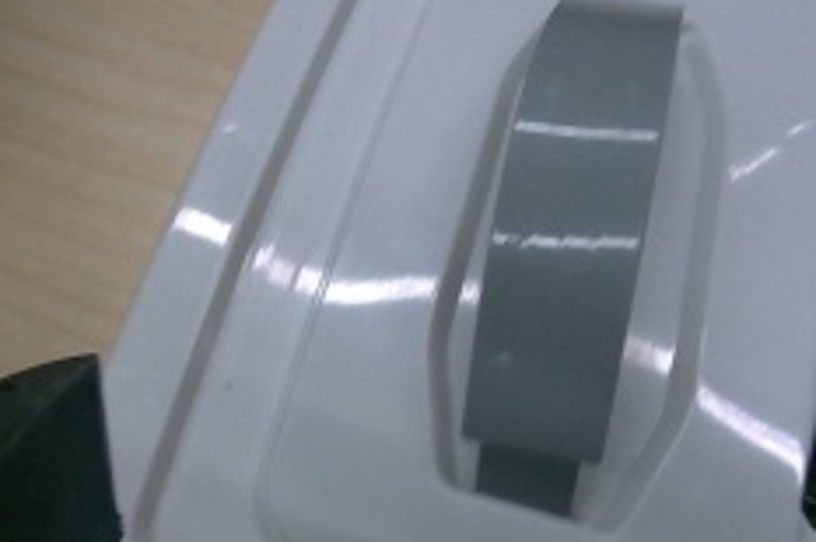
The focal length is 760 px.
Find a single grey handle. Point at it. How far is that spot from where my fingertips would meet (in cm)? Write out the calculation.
Where the fingertips would meet: pixel (450, 375), depth: about 11.2 cm
Single grey handle: pixel (569, 281), depth: about 12.4 cm
Forward = object depth - fingertip depth = 12.4 - 11.2 = 1.2 cm
Right of the fingertips: about 2.0 cm
Down from the fingertips: about -1.5 cm
Total distance = sqrt(forward^2 + right^2 + down^2) = sqrt(1.2^2 + 2.0^2 + (-1.5)^2) = 2.8 cm
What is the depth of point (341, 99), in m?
0.19
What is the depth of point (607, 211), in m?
0.12
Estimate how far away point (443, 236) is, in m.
0.17
